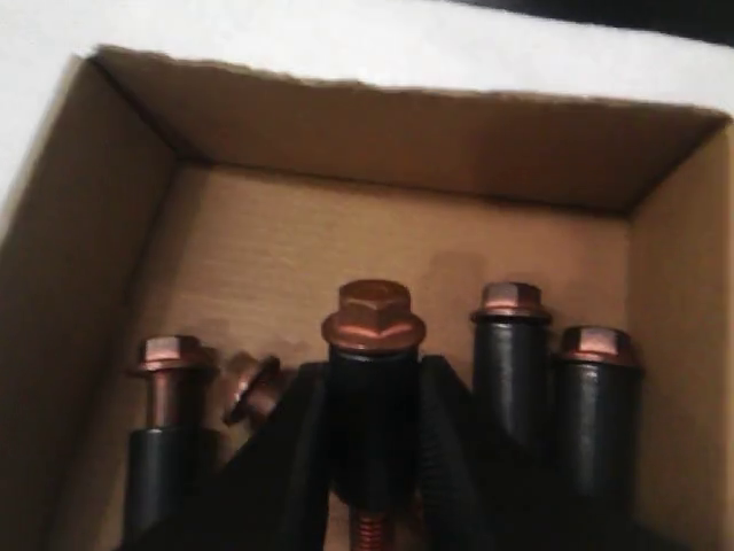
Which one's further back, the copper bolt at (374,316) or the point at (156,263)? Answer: point at (156,263)
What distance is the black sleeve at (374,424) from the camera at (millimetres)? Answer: 100
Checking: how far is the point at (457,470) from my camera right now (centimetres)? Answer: 7.7
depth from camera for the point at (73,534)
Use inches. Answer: 5.2
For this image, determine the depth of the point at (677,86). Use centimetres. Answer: 15.8
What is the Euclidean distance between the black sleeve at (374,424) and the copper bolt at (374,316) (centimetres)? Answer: 2.0
